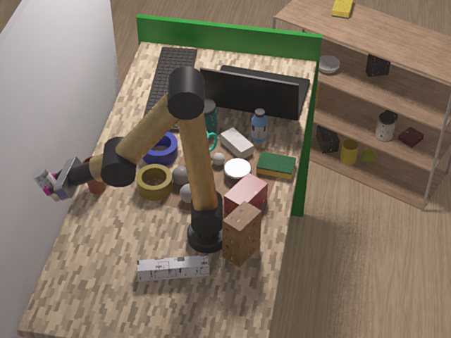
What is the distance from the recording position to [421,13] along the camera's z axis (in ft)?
14.998

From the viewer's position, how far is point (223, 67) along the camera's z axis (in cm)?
285.9

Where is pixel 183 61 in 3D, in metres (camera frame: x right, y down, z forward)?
(-0.148, -0.379, 2.878)

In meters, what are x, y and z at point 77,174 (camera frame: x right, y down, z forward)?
(-0.377, 0.015, 2.085)

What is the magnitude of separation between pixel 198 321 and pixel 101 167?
0.477 meters

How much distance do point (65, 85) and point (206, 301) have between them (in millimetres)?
855

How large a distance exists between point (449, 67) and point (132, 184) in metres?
1.357

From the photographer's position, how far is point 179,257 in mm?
2219

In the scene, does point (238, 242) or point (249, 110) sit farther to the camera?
point (249, 110)

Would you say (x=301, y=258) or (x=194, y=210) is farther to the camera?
(x=301, y=258)

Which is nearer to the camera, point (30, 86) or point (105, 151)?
point (105, 151)

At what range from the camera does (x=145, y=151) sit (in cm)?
201.0

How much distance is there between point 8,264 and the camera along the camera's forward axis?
7.486 feet

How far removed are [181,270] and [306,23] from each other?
1461 mm

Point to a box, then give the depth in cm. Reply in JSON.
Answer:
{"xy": [173, 267], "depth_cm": 219.4}

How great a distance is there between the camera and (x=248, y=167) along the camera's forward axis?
2479 mm

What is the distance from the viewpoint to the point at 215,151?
257.9 cm

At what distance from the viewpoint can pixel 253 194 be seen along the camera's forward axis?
2.353 m
